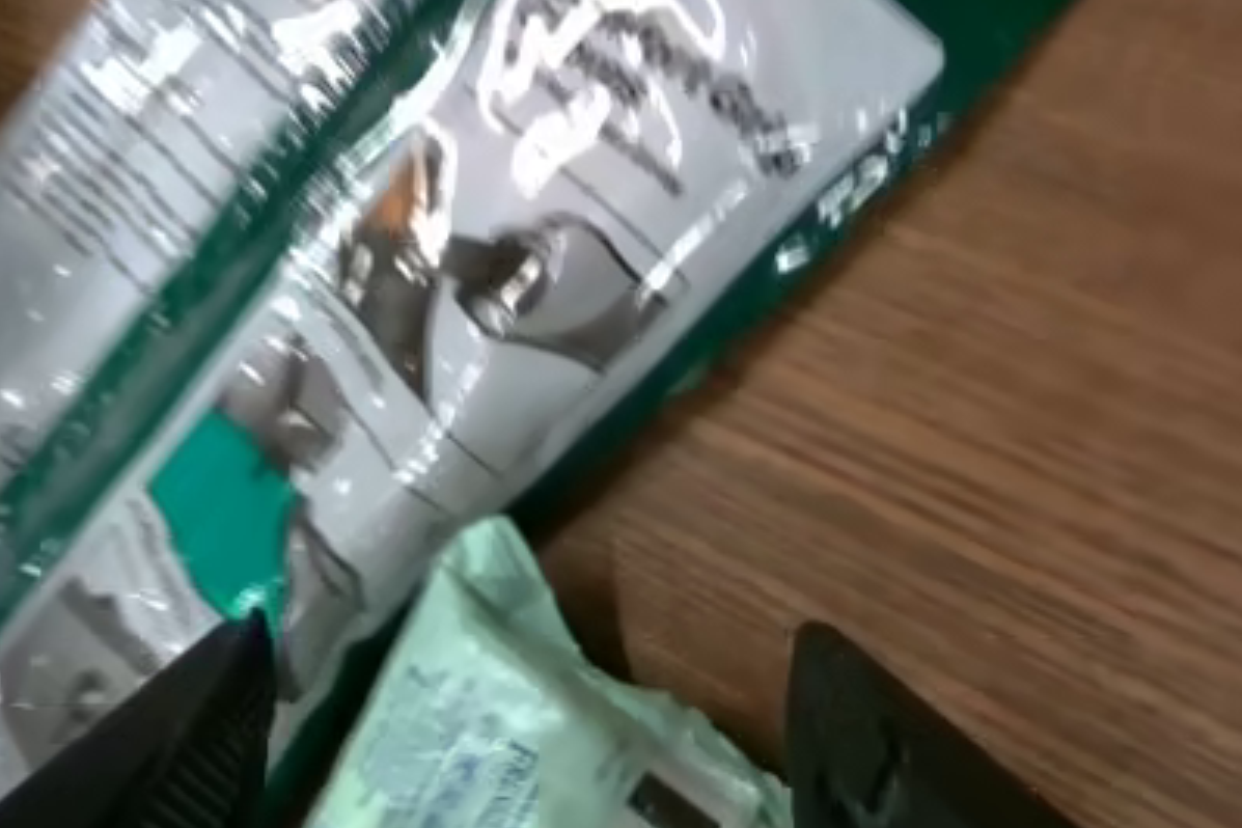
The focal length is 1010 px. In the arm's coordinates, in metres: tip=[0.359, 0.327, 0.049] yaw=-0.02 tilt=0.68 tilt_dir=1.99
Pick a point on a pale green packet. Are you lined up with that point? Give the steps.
Pale green packet: at (512, 739)
Going straight down, the gripper lands at: (661, 600)
Gap right in the picture ≈ -0.017 m
Gap up in the picture ≈ -0.016 m
Picture right, in the arm's axes = (cos(yaw), sin(yaw)) = (cos(-0.02), sin(-0.02)) = (1.000, -0.020)
Picture up, in the arm's axes = (-sin(yaw), cos(yaw)) = (0.020, 1.000)
Move = gap right * picture right + gap up * picture up = -0.017 * (1.000, -0.020) + (-0.016) * (0.020, 1.000) = (-0.017, -0.016) m
Target = tip + move = (0.359, 0.327) + (-0.017, -0.016) = (0.342, 0.311) m
Length of the move = sqrt((-0.017)^2 + (-0.016)^2) = 0.023 m
Lined up (within 0.02 m)? 0.023 >= 0.02, so no
